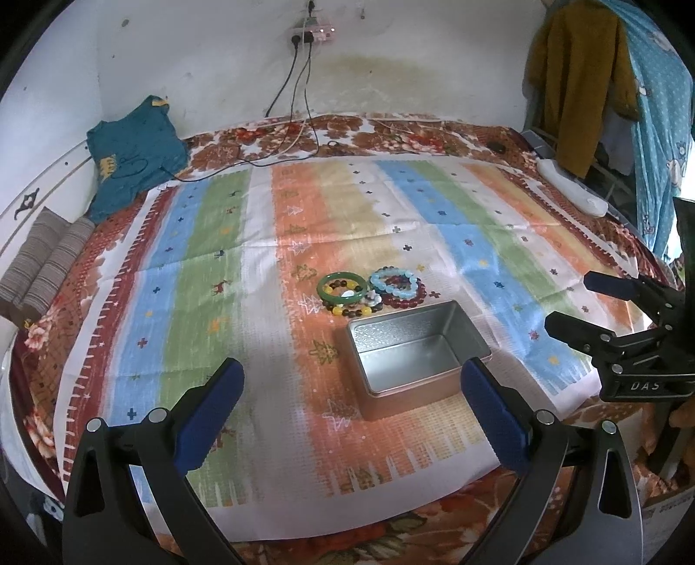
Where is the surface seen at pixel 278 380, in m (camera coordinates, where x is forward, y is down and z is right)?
(0.286, 0.108, -0.086)

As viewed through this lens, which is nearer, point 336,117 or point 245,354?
point 245,354

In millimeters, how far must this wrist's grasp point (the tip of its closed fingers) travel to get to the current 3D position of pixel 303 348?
203

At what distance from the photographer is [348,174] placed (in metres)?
0.688

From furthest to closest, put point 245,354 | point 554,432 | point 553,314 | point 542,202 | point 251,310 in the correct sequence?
point 542,202, point 251,310, point 245,354, point 553,314, point 554,432

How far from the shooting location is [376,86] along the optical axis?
0.894 metres

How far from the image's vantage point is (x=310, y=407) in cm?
26.4

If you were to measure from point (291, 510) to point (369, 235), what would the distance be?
0.449 meters

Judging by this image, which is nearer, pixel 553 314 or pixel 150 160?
pixel 553 314

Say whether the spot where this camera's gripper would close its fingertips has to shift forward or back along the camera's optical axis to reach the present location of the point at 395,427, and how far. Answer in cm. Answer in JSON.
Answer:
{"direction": "forward", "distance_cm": 12.6}

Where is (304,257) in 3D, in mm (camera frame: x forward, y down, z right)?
(447, -50, -81)

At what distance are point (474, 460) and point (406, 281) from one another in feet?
0.913

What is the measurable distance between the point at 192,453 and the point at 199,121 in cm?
121.9

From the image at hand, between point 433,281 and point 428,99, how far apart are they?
40.20 inches

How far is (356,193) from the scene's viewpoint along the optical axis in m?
0.612

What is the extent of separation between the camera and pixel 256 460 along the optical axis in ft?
0.705

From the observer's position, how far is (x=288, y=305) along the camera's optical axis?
1.209 ft

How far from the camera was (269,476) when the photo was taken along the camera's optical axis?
0.204 metres

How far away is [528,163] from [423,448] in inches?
49.43

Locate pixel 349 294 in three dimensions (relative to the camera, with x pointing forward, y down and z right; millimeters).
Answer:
(384, 11, -5)

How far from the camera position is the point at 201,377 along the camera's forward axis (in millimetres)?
278

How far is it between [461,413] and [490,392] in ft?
0.735

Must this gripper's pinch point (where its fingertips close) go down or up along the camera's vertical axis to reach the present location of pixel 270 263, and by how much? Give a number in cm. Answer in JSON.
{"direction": "up", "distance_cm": 7.3}

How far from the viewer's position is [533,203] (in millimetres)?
709

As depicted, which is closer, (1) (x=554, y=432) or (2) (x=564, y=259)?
(1) (x=554, y=432)

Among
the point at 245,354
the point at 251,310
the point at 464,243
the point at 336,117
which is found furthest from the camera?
the point at 336,117

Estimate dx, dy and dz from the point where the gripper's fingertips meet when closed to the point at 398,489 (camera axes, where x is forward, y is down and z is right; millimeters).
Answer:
(69, 159, 45)
